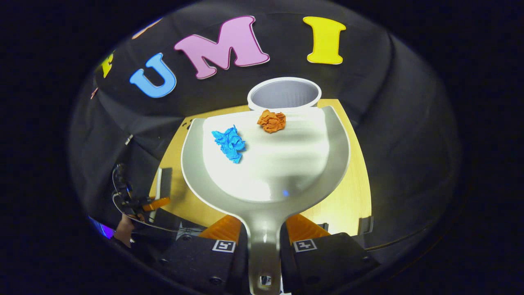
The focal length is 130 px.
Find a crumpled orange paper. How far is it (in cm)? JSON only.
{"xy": [272, 121], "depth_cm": 15.5}
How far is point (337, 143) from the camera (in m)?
0.133
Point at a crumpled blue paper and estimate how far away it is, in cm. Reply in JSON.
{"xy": [230, 143], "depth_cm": 15.4}
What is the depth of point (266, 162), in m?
0.150
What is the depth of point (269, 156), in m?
0.152
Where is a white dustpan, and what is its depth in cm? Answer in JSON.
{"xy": [266, 164], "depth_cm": 15.0}
